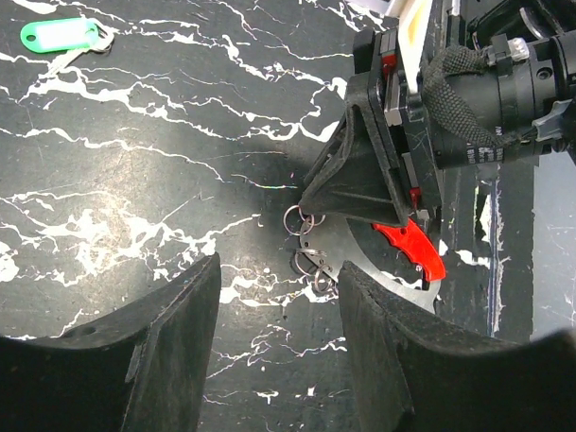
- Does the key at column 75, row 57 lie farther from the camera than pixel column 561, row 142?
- yes
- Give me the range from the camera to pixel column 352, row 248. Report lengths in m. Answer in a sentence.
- The distance from the camera to pixel column 352, row 248 is 0.312 metres.
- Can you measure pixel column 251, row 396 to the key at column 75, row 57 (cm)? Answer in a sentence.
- The distance of pixel column 251, row 396 from the key at column 75, row 57 is about 27.3 centimetres.
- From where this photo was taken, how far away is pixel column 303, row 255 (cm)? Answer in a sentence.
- The range from the camera to pixel column 303, row 255 is 29.6 centimetres.
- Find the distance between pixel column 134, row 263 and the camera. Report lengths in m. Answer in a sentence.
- Pixel column 134, row 263 is at a depth of 0.251 metres.
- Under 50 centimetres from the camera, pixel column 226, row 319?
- yes
